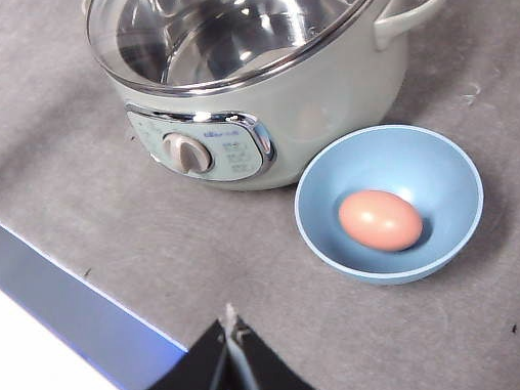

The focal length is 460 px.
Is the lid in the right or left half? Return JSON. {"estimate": "left"}
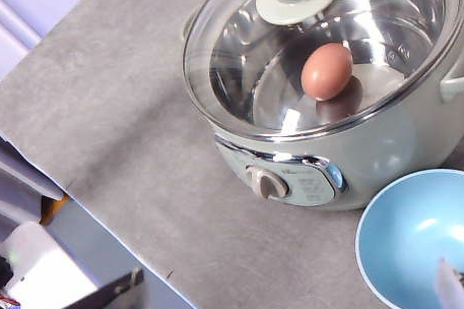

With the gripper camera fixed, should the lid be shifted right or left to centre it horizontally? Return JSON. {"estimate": "left"}
